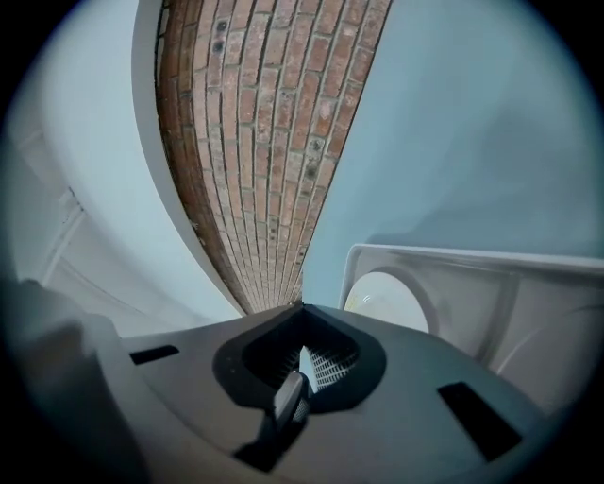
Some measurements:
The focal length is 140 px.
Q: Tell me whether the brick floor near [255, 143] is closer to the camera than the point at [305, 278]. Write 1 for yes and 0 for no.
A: 1
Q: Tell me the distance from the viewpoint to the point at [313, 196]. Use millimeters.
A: 580 millimeters.
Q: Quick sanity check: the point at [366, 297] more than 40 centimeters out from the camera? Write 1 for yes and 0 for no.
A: 0
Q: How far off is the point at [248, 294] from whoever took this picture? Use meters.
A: 1.603 meters.
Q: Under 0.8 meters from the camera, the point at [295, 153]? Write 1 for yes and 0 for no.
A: 1
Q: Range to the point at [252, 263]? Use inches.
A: 40.3 inches.
